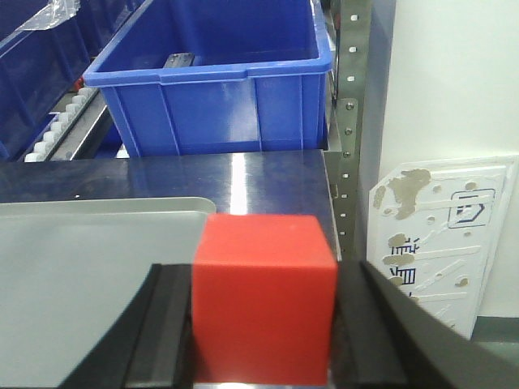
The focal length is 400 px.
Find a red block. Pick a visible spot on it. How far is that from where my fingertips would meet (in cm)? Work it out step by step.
Where the fingertips would meet: pixel (260, 280), depth ≈ 12.0 cm
Red block: pixel (263, 288), depth ≈ 8.7 cm
Forward = object depth - fingertip depth = 8.7 - 12.0 = -3.3 cm
Right of the fingertips ≈ 0.1 cm
Down from the fingertips ≈ -0.7 cm
Distance = √(forward² + right² + down²) = √((-3.3)² + 0.1² + (-0.7)²) = 3.4 cm
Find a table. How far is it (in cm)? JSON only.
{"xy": [268, 174], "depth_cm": 56.0}
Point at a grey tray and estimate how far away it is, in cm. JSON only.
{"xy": [81, 267], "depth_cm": 42.4}
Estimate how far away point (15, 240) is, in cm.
47.3
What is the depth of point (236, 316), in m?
0.091
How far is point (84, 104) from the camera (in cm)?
85.3
